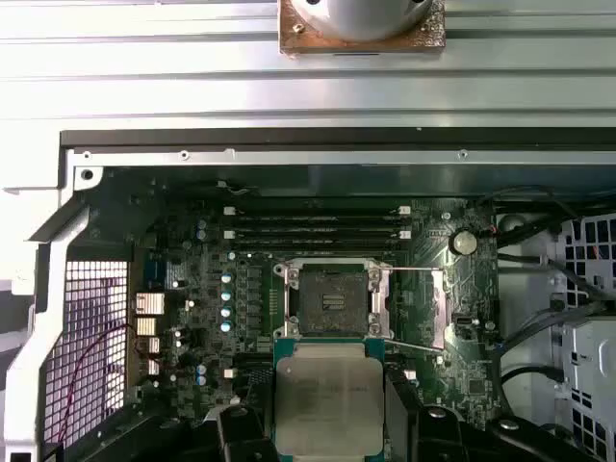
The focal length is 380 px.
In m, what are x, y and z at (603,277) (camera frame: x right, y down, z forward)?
(0.228, 0.033, 0.289)

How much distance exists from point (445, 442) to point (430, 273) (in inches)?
9.68

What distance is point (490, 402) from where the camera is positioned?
32.2cm

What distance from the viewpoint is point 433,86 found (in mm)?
361

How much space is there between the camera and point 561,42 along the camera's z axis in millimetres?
358

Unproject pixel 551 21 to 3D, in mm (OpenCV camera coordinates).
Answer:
(233, -203, 359)

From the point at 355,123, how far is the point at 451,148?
0.186 metres

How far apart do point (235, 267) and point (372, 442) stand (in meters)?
0.211

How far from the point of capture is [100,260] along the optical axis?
26.0cm

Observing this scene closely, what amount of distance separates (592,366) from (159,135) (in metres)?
0.295

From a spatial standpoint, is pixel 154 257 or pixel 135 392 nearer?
pixel 135 392

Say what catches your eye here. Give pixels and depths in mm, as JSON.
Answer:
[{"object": "green motherboard", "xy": [461, 375], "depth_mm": 324}]

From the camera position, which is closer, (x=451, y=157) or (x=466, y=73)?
(x=451, y=157)

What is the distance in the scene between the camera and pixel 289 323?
32.6 cm

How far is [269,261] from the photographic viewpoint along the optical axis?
333 mm

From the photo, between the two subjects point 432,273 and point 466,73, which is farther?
point 466,73

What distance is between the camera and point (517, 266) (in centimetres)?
34.3

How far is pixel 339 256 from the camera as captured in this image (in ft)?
1.086
